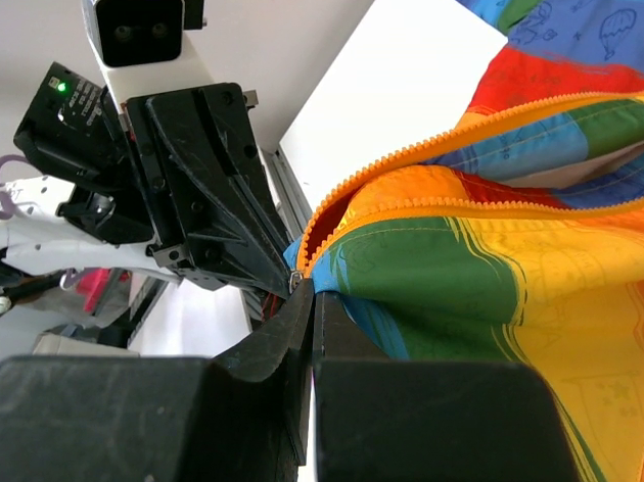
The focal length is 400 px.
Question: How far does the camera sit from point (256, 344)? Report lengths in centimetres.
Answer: 8.6 cm

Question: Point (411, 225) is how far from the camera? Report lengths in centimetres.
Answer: 14.2 cm

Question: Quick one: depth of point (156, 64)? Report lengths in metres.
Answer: 0.224 m

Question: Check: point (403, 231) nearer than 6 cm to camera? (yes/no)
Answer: no

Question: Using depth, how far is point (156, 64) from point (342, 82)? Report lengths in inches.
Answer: 15.3 in

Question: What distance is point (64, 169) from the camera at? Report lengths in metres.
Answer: 0.274 m

